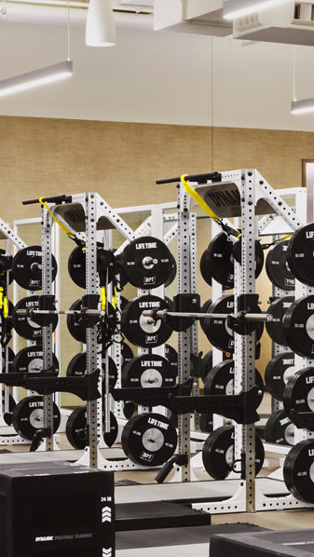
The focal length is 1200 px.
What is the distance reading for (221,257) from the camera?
822 centimetres

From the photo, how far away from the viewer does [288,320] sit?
23.4ft

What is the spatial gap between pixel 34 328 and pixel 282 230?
2478 mm

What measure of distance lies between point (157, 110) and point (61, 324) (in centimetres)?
295

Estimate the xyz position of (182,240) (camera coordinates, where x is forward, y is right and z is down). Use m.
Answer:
(8.31, 0.17, -0.26)

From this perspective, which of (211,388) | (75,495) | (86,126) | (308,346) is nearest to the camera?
(75,495)

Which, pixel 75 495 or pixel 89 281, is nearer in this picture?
pixel 75 495

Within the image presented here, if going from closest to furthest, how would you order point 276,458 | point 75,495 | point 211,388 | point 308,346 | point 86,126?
1. point 75,495
2. point 308,346
3. point 211,388
4. point 276,458
5. point 86,126

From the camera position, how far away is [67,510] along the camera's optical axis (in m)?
5.41

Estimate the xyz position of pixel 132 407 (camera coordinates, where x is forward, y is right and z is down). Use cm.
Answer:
(1075, -22, 116)

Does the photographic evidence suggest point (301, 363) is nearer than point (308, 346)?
No

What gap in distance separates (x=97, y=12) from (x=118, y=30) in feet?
11.2

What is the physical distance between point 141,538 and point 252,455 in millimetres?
1434

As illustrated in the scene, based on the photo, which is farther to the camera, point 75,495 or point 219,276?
point 219,276

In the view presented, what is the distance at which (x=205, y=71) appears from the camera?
49.3ft

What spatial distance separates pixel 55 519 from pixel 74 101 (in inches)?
375

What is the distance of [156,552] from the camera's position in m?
6.19

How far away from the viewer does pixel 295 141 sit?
1547 centimetres

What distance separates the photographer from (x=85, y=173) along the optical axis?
14446mm

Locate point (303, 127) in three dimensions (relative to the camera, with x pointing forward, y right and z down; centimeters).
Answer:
(1548, 187, -193)

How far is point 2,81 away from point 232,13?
3.90 meters

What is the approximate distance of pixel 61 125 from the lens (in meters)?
14.3

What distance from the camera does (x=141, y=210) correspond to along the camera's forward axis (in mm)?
10846
